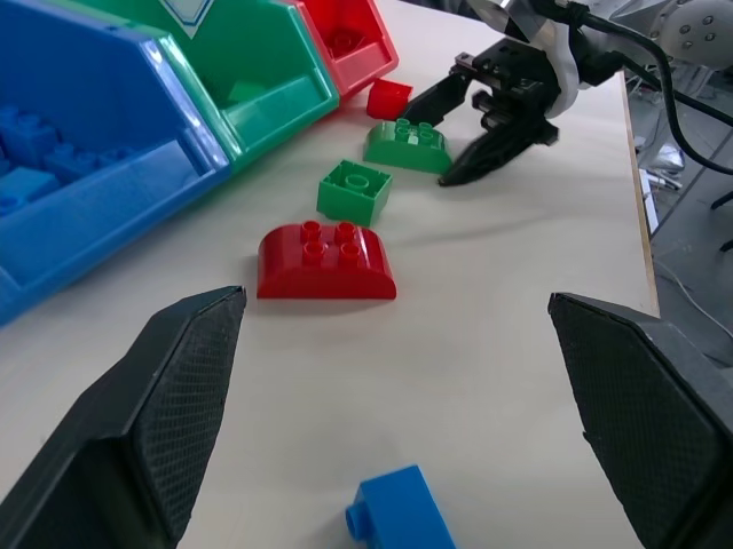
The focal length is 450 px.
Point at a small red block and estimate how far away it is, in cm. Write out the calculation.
Position in the image: (388, 100)
Edge pixels: (369, 96), (406, 105)
Apparent span = √((406 - 369)² + (105 - 96)²) = 38 px
True span ≈ 2.9 cm
Depth = focal length · true span / apparent span = 450 · 2.9 / 38 = 34.3 cm
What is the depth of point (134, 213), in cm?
17.7
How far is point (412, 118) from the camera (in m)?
0.342
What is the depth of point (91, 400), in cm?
6.0
